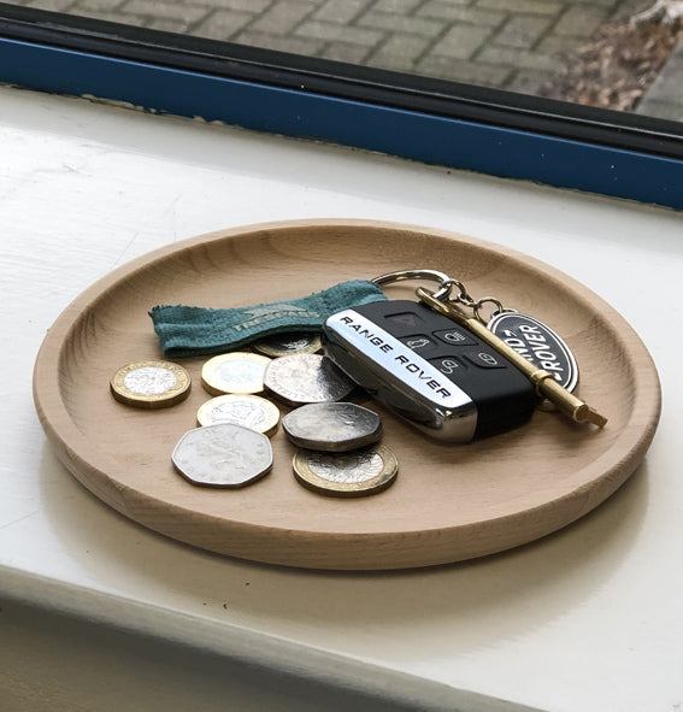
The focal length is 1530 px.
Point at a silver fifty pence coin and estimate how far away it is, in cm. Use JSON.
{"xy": [333, 427], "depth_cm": 42.8}
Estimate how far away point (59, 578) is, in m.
0.405
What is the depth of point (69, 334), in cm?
46.2
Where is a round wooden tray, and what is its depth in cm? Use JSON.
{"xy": [429, 471], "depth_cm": 42.6}
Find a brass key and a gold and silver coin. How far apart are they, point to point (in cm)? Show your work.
Brass key: at (519, 362), depth ≈ 44.2 cm
Gold and silver coin: at (346, 471), depth ≈ 42.2 cm
Offset across the image ≈ 5.9 cm
Depth offset = 44.2 - 42.2 = 2.0 cm
Distance = √(offset across the image² + depth offset²) = √(5.9² + 2.0²) = 6.2 cm
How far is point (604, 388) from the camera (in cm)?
45.8
